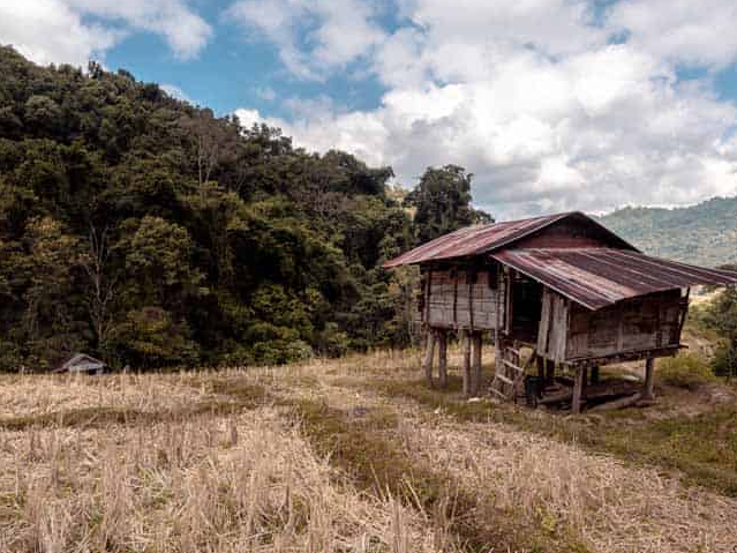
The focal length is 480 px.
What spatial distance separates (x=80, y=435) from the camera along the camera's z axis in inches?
267

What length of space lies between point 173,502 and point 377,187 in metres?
39.1

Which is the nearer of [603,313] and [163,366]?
[603,313]

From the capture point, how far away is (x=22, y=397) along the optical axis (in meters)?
8.94

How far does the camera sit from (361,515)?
4.76 metres

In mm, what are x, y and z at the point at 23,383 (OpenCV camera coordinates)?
(-8048, 2500, 10547)

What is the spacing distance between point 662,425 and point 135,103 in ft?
122

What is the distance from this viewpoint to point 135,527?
13.7ft

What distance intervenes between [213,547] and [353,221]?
30533mm

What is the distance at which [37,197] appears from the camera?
2160cm

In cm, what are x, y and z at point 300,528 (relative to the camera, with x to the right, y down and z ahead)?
(-65, 236, 443)

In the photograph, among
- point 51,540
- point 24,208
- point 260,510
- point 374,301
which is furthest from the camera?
point 374,301

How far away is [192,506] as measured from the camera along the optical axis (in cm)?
429

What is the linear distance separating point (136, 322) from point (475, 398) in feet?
51.8

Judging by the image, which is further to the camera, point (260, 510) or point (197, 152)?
point (197, 152)

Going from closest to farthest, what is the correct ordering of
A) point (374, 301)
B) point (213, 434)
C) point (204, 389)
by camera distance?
point (213, 434), point (204, 389), point (374, 301)

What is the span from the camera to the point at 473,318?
43.0 feet

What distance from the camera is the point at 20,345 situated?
1920 centimetres

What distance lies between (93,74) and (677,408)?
47765mm

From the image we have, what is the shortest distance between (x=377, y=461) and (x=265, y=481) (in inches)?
67.6

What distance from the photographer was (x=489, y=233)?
13814mm

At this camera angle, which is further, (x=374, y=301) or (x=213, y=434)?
(x=374, y=301)

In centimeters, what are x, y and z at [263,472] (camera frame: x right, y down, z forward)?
(-116, 214, 512)
